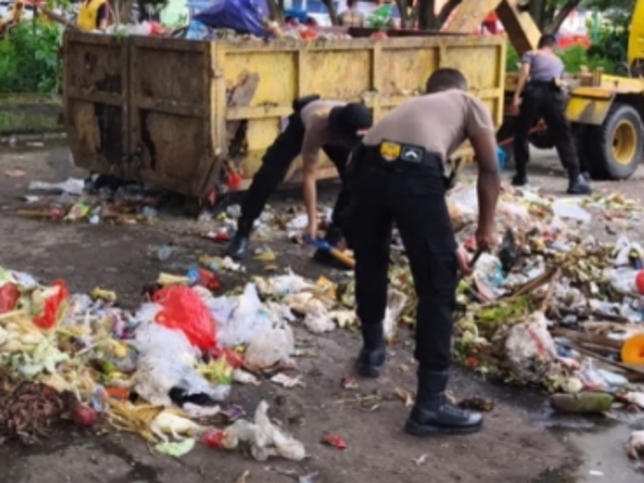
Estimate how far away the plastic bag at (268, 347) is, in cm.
504.7
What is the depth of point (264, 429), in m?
4.141
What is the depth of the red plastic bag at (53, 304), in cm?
493.0
